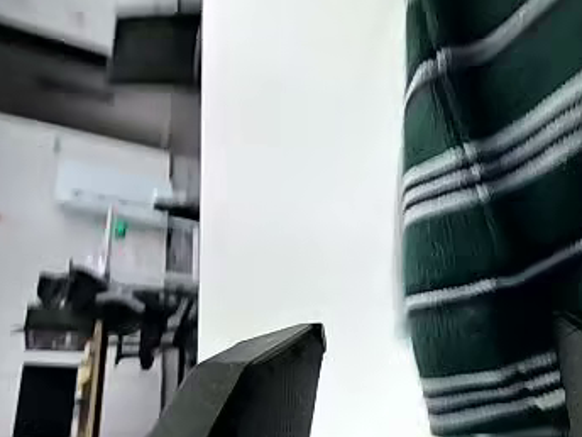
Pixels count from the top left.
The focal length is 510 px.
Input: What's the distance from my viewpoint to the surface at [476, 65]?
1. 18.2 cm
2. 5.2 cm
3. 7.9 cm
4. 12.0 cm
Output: 4. 12.0 cm
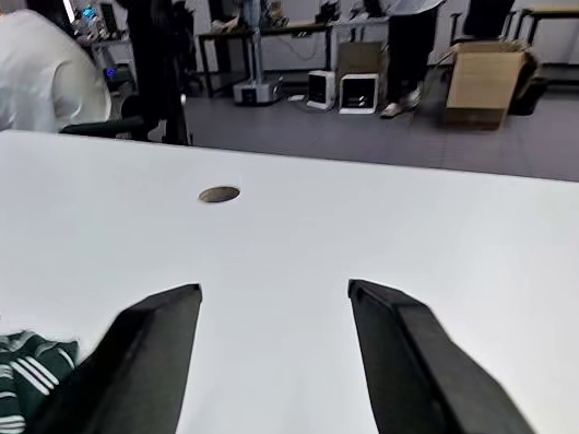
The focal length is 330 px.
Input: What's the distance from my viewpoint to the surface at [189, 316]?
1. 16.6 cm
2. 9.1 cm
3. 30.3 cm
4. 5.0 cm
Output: 2. 9.1 cm
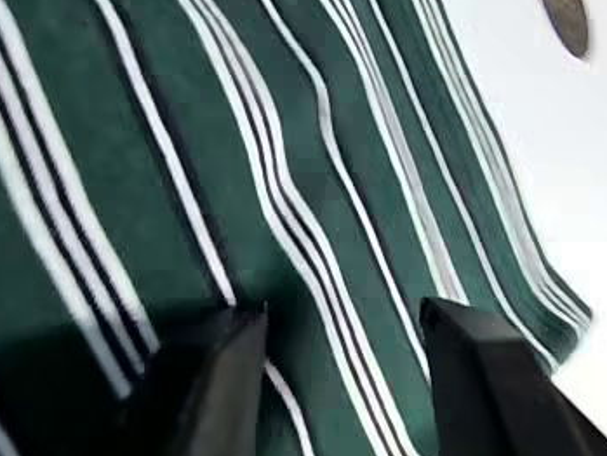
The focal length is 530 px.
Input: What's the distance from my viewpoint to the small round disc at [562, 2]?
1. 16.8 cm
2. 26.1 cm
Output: 2. 26.1 cm
